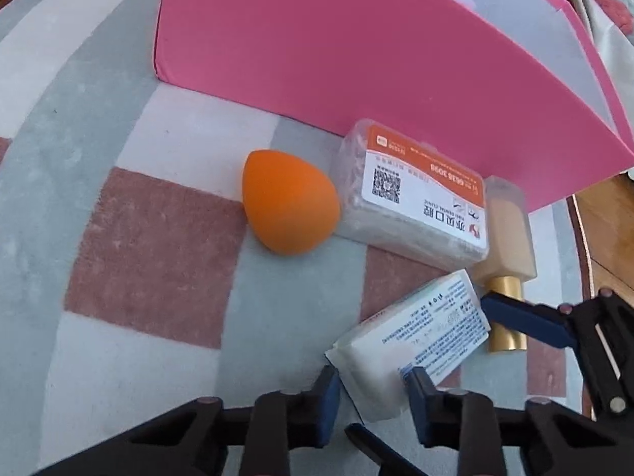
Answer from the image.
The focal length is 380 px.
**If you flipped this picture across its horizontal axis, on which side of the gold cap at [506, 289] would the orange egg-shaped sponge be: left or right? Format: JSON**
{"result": "left"}

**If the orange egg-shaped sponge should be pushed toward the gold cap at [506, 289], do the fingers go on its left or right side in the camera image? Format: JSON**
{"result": "left"}

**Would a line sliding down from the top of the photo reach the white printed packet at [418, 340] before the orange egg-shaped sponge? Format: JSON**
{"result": "no"}

